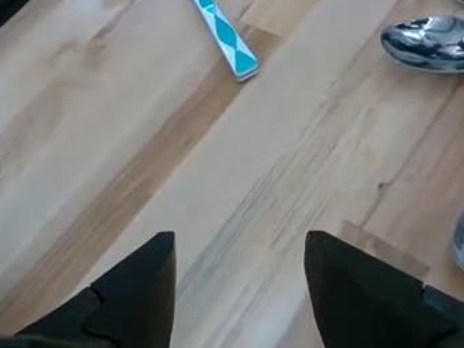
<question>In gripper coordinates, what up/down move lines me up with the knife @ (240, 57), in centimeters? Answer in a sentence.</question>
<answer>The gripper's vertical error to the knife @ (240, 57), expressed in its own frame, is 3.3 cm up.</answer>
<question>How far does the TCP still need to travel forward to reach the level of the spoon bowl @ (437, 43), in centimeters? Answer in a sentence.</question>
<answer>The forward offset of the spoon bowl @ (437, 43) from the gripper's fingertips along the gripper's pointing direction is 12.8 cm.</answer>
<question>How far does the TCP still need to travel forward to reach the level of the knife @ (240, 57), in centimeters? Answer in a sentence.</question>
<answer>The forward offset of the knife @ (240, 57) from the gripper's fingertips along the gripper's pointing direction is 16.8 cm.</answer>
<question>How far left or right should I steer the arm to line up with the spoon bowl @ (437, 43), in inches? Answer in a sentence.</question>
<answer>Lining my fingers up with the spoon bowl @ (437, 43) takes a sideways move of 4.2 in right.</answer>
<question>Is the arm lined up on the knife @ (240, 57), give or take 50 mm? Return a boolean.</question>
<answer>true</answer>
